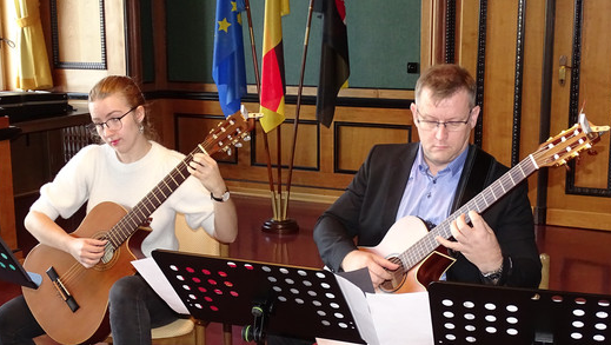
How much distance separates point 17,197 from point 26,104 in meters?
1.05

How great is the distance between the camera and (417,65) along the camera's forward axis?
641cm

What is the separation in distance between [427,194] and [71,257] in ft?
3.84

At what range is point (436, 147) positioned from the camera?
2.47m

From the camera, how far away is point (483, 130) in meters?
6.13

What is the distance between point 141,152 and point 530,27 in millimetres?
3737

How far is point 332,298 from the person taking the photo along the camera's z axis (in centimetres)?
195

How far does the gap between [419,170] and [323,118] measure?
10.1ft

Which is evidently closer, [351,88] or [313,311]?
[313,311]

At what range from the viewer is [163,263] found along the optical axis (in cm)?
208

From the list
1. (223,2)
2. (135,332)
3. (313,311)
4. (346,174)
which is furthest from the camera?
(346,174)

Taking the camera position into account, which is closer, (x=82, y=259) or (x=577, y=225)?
(x=82, y=259)

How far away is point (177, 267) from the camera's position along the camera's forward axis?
2.07 metres

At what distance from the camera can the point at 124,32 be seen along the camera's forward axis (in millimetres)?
6862

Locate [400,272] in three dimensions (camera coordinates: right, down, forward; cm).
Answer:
(26, 27, 236)

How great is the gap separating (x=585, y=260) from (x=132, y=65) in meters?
3.84

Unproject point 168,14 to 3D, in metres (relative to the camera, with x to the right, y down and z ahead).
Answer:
(-1.16, -1.34, 7.30)

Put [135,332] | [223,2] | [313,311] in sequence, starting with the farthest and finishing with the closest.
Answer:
[223,2], [135,332], [313,311]

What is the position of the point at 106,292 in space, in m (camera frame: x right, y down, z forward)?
(-0.64, 0.39, 2.74)

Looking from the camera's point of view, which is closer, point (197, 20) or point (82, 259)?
point (82, 259)

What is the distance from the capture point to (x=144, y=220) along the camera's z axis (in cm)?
273

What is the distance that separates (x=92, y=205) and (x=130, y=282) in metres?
0.36

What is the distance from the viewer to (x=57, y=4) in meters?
6.96
